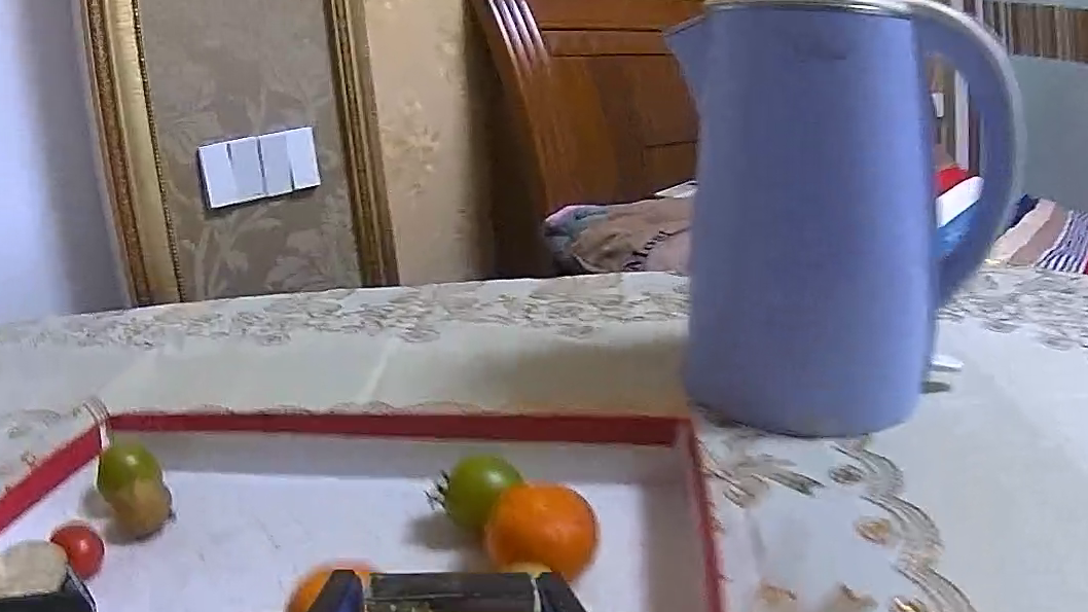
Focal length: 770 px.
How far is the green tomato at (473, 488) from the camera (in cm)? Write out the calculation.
True size ≈ 3.3 cm
Edges: (449, 517), (501, 457)
Apparent size = √((501 − 449)² + (517 − 457)²) = 79 px
Distance from the camera = focal length × true size ÷ apparent size = 770 × 3.3 ÷ 79 = 32.2 cm
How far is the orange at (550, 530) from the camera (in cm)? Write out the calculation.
True size ≈ 4.1 cm
Edges: (489, 520), (597, 538)
Apparent size = √((597 − 489)² + (538 − 520)²) = 109 px
Distance from the camera = focal length × true size ÷ apparent size = 770 × 4.1 ÷ 109 = 29.0 cm
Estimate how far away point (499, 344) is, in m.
0.535
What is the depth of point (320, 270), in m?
1.131
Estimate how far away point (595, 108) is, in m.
1.263
